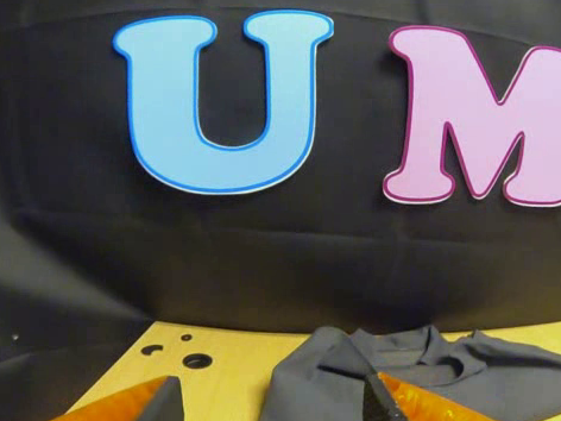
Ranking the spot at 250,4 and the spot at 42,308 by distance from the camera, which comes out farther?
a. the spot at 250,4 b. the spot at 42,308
b

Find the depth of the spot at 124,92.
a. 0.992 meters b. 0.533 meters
b

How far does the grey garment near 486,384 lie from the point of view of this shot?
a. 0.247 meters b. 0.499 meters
b

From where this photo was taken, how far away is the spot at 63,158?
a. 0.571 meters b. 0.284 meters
a

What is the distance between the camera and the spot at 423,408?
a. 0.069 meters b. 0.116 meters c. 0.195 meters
b

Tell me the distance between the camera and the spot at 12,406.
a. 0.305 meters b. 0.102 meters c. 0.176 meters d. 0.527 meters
d

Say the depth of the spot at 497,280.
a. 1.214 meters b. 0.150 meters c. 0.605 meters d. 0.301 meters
c

